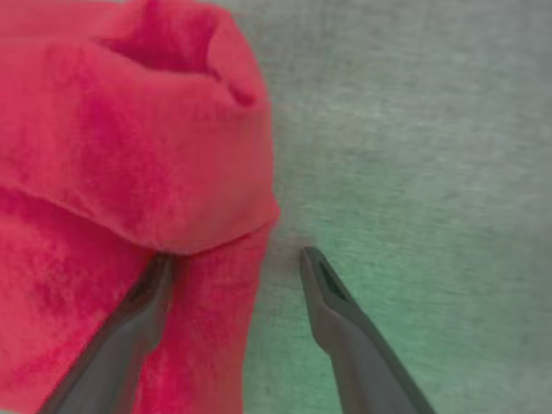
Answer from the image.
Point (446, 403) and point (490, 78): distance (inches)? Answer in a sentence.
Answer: The Euclidean distance from point (446, 403) to point (490, 78) measures 4.4 inches.
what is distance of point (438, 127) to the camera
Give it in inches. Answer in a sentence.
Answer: The camera sees point (438, 127) at a depth of 4.2 inches.
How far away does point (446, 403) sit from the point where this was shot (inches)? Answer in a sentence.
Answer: Seen from the camera, point (446, 403) lies at a depth of 4.7 inches.
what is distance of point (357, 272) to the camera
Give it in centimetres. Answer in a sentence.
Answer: The camera sees point (357, 272) at a depth of 11.5 centimetres.
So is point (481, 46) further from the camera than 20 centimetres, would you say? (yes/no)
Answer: no
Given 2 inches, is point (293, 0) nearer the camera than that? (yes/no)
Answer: no
